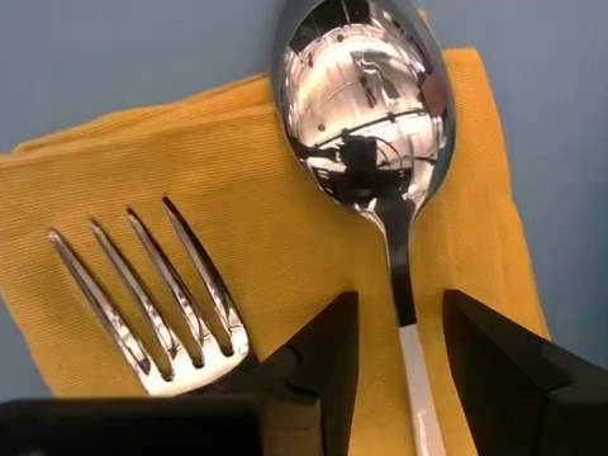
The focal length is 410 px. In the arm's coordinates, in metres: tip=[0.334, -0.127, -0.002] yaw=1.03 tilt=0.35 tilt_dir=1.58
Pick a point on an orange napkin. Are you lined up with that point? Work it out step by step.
Orange napkin: at (100, 190)
Going straight down, the gripper lands at: (395, 304)
Gap right in the image: about -0.067 m
Gap up in the image: about 0.032 m
Image right, in the arm's axes = (cos(yaw), sin(yaw)) = (cos(1.03), sin(1.03)) = (0.515, 0.857)
Image up, in the arm's axes = (-sin(yaw), cos(yaw)) = (-0.857, 0.515)
Move = gap right * image right + gap up * image up = -0.067 * (0.515, 0.857) + 0.032 * (-0.857, 0.515) = (-0.062, -0.041) m
Target = tip + move = (0.334, -0.127) + (-0.062, -0.041) = (0.272, -0.168) m
Distance to move = sqrt((-0.062)^2 + (-0.041)^2) = 0.074 m
Lined up (within 0.02 m)? 0.074 >= 0.02, so no
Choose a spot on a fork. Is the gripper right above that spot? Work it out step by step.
Fork: at (209, 366)
Going straight down, the gripper lands at: (395, 304)
Gap right in the image: about -0.047 m
Gap up in the image: about -0.009 m
Image right, in the arm's axes = (cos(yaw), sin(yaw)) = (cos(1.03), sin(1.03)) = (0.515, 0.857)
Image up, in the arm's axes = (-sin(yaw), cos(yaw)) = (-0.857, 0.515)
Move = gap right * image right + gap up * image up = -0.047 * (0.515, 0.857) + (-0.009) * (-0.857, 0.515) = (-0.016, -0.045) m
Target = tip + move = (0.334, -0.127) + (-0.016, -0.045) = (0.318, -0.172) m
Distance to move = sqrt((-0.016)^2 + (-0.045)^2) = 0.048 m
Lined up (within 0.02 m)? 0.048 >= 0.02, so no
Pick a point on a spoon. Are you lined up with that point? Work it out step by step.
Spoon: at (361, 103)
Going straight down, the gripper lands at: (395, 304)
Gap right in the image: about -0.012 m
Gap up in the image: about 0.050 m
Image right, in the arm's axes = (cos(yaw), sin(yaw)) = (cos(1.03), sin(1.03)) = (0.515, 0.857)
Image up, in the arm's axes = (-sin(yaw), cos(yaw)) = (-0.857, 0.515)
Move = gap right * image right + gap up * image up = -0.012 * (0.515, 0.857) + 0.050 * (-0.857, 0.515) = (-0.049, 0.015) m
Target = tip + move = (0.334, -0.127) + (-0.049, 0.015) = (0.285, -0.112) m
Distance to move = sqrt((-0.049)^2 + 0.015^2) = 0.051 m
Lined up (within 0.02 m)? 0.051 >= 0.02, so no
